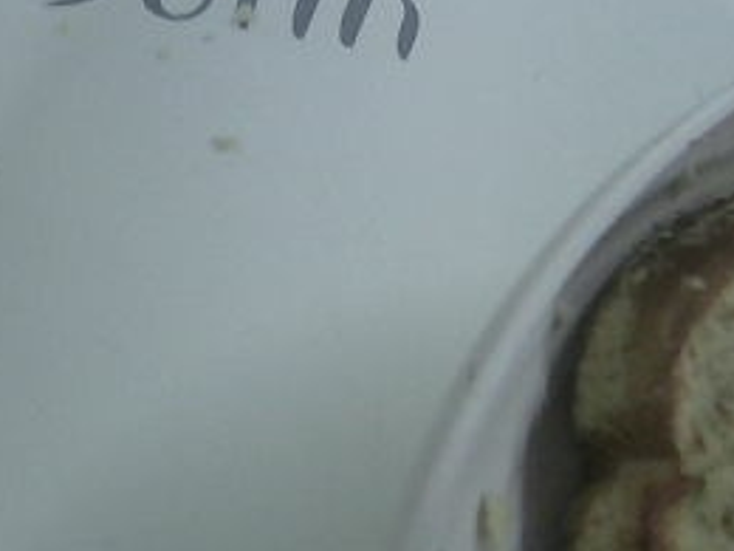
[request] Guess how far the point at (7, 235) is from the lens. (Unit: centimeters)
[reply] 22.4 cm
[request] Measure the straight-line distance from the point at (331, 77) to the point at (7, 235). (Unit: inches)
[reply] 2.7 in
